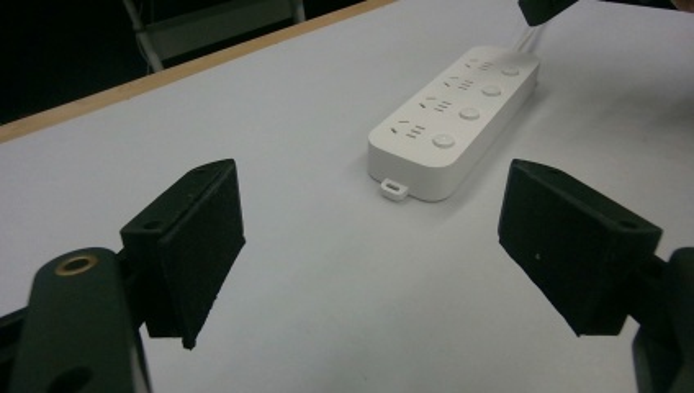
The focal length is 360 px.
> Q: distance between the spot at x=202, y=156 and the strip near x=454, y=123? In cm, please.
21.8 cm.
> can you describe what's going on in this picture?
a white power strip with a row of sockets and round buttons is lying on a pale tabletop. the two dark jaws of a gripper are open in the foreground, one on each side. beyond the light brown edge of the table, the background is mostly dark.
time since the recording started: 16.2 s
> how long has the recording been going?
16.2 seconds
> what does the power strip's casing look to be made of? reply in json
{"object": "power strip casing", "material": "plastic"}
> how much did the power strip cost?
i can't tell its price from the photo.
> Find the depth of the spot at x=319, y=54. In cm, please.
46.2 cm.
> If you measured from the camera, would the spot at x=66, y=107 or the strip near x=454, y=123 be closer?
The strip near x=454, y=123.
